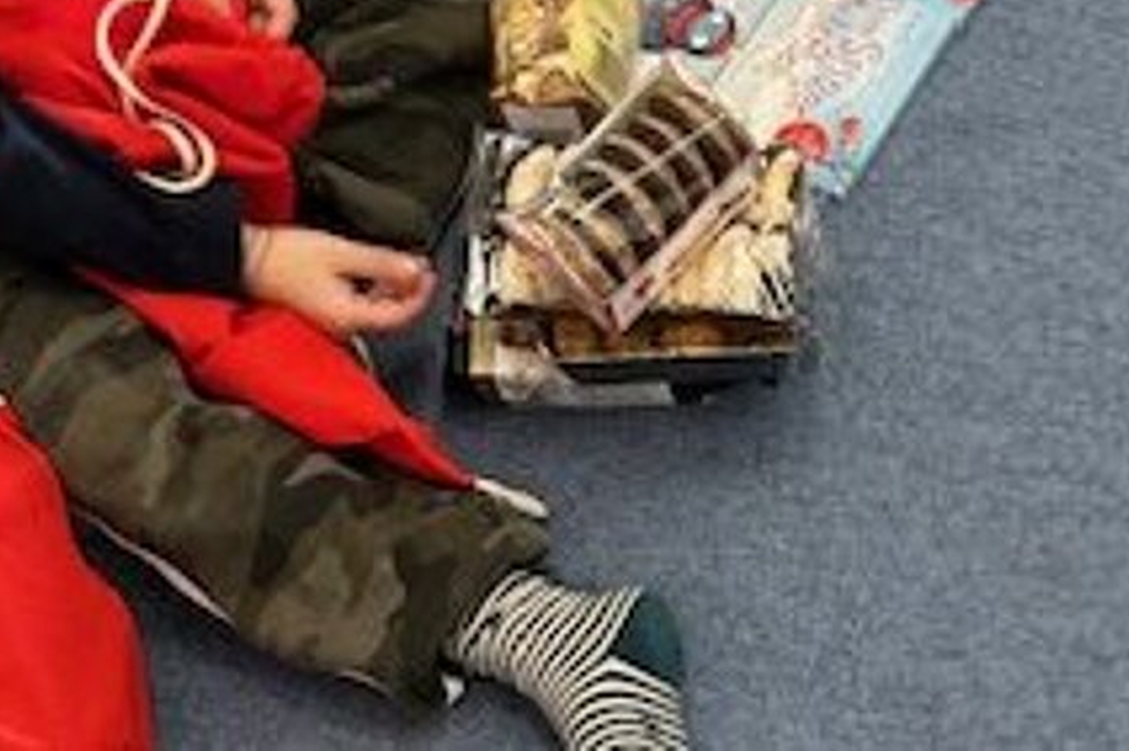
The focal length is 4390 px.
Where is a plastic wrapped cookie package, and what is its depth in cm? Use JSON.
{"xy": [682, 319], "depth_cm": 221.6}
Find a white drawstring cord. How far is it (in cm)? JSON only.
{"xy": [139, 101], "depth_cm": 218.0}
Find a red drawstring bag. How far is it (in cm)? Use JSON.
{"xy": [180, 144], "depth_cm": 218.2}
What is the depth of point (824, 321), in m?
2.288
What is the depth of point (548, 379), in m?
2.242
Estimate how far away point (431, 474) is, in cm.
219.0
